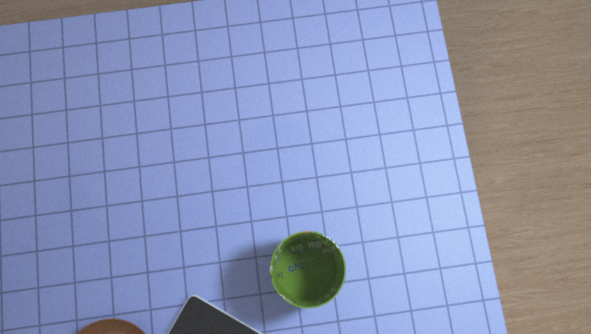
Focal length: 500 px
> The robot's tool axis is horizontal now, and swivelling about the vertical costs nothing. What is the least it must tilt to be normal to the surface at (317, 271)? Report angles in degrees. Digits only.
90
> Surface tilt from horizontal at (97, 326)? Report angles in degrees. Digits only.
36
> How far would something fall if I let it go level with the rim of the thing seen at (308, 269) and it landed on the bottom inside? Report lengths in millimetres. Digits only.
95
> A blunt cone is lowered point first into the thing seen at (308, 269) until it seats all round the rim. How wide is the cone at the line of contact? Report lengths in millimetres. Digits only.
96
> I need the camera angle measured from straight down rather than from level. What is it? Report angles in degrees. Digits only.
11
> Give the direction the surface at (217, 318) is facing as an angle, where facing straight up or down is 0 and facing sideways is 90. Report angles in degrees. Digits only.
0
